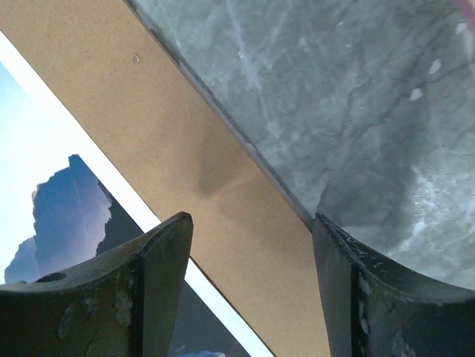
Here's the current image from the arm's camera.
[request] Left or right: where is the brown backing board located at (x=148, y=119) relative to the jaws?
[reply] left
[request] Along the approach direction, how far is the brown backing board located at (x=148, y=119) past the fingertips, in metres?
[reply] 0.040
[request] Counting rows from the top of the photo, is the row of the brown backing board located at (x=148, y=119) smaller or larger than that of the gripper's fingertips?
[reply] smaller
